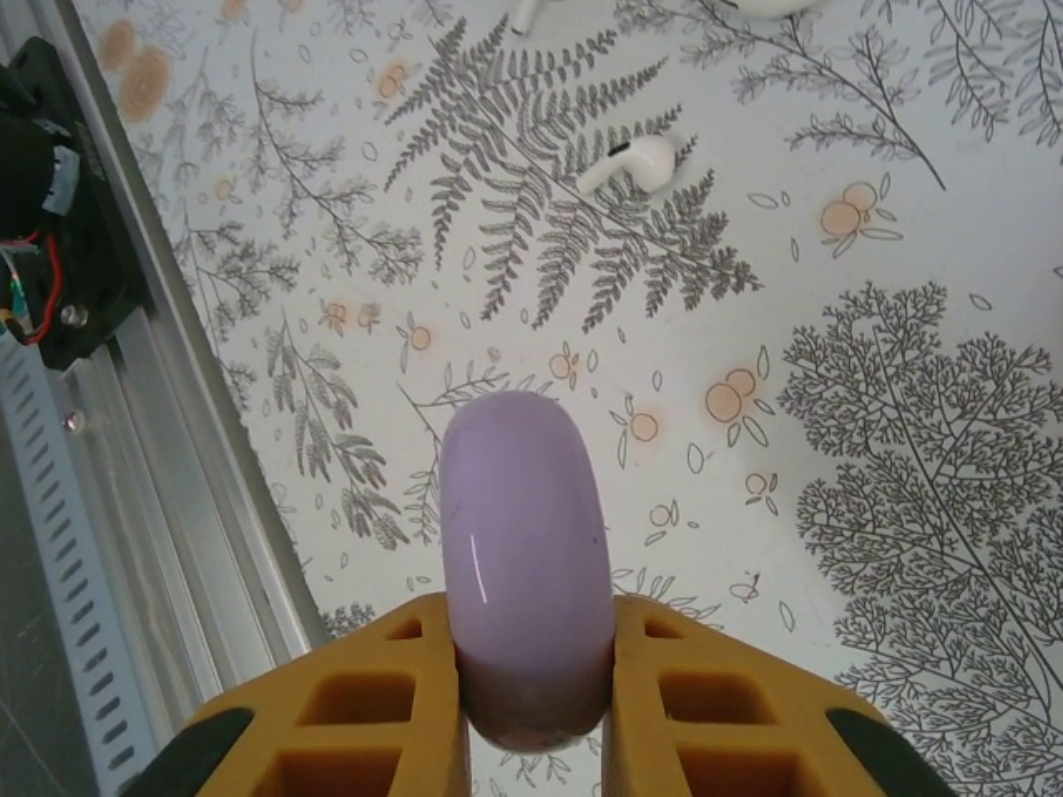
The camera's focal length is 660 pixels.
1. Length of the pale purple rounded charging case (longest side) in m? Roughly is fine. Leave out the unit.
0.04
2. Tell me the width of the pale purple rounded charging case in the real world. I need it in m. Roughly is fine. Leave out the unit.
0.02
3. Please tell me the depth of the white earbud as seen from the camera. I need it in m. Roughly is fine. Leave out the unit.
0.20
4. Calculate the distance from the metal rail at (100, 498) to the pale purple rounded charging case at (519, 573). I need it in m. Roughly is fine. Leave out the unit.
0.31
